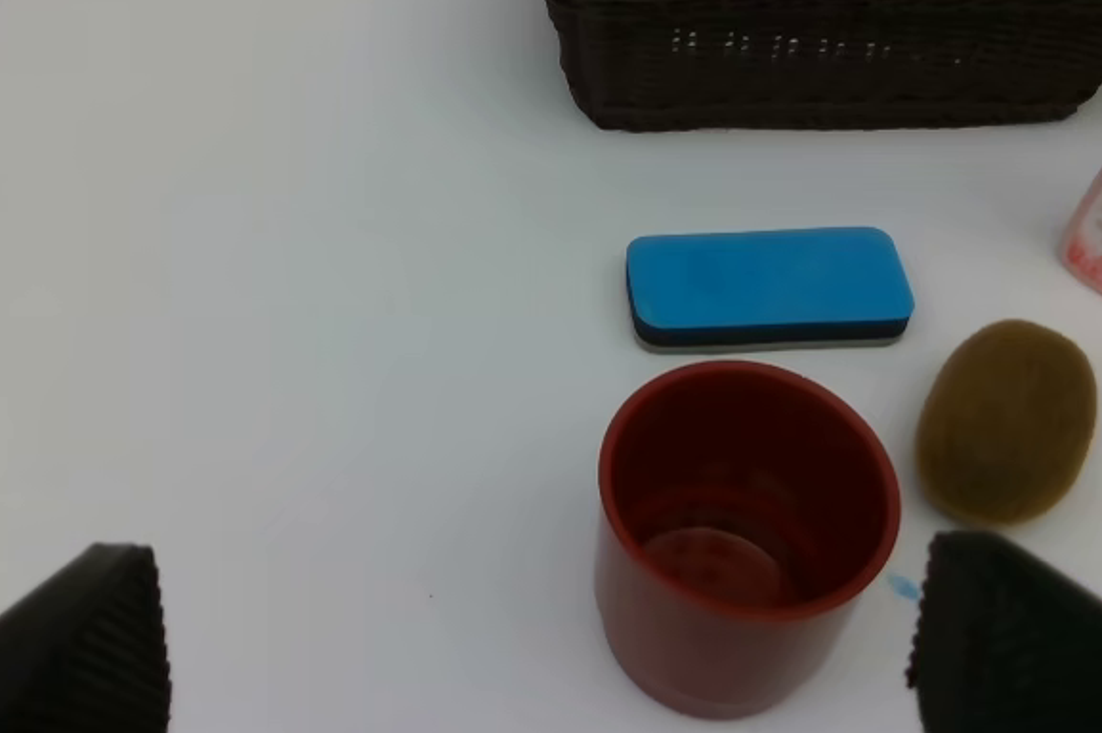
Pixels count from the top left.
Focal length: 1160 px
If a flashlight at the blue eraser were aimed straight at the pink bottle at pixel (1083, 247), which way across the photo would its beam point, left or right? right
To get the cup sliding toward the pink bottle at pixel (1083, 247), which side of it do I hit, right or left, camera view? left
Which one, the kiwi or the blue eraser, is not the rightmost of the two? the blue eraser
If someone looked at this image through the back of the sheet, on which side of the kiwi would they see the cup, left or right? right
